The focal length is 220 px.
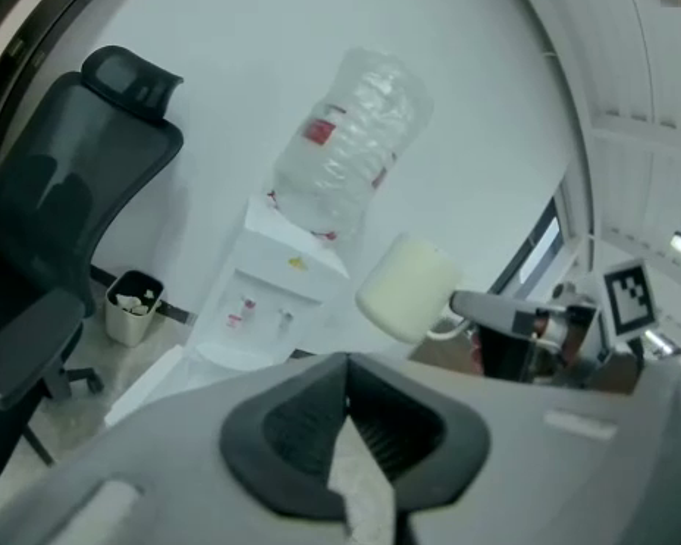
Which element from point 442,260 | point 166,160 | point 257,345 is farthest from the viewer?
point 257,345

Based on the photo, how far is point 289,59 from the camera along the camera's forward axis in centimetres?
56.4

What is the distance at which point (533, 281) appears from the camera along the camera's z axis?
2.617 meters

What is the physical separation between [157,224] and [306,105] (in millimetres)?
742

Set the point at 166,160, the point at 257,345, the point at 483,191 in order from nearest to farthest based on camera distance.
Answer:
the point at 166,160, the point at 257,345, the point at 483,191

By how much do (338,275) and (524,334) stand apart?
0.417 meters

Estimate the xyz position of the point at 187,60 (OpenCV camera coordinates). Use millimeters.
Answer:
(-525, -707, 455)

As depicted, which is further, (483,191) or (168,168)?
(483,191)

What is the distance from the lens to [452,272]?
205 millimetres

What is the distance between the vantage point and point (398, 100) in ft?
1.340

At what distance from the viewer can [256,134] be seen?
0.672 metres

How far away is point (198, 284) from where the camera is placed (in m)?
0.891

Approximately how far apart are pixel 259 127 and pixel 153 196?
1.594 ft

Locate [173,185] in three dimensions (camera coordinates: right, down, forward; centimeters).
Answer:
(-62.5, -31.1, 66.5)

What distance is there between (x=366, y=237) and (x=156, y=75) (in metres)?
1.002

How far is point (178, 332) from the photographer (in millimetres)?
922

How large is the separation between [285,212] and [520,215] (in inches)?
68.07

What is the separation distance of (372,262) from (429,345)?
89.1cm

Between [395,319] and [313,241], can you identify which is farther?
[313,241]

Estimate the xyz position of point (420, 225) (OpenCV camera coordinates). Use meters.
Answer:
(0.418, -0.239, 1.100)

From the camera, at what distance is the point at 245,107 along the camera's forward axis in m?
0.612

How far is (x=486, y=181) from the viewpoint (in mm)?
1097

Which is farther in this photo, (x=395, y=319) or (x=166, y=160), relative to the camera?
(x=166, y=160)
